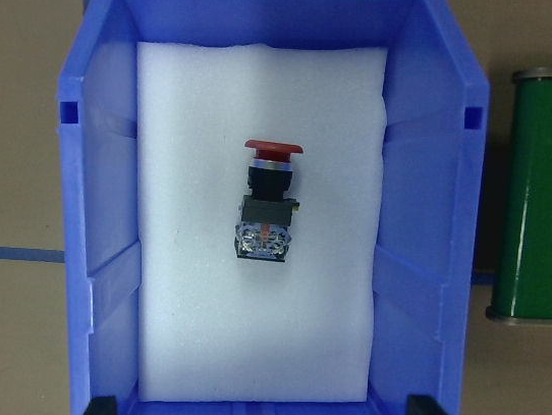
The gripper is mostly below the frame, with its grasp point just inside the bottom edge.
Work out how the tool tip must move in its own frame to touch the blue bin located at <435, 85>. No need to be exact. right by 0.10 m, up by 0.13 m and forward by 0.10 m
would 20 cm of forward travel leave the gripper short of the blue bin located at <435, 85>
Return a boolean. false
